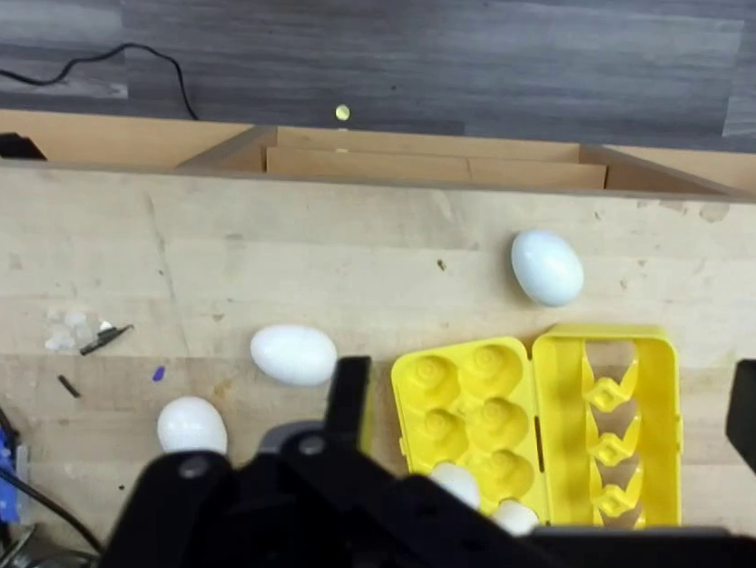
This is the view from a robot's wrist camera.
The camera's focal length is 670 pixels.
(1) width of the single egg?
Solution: around 4.6 centimeters
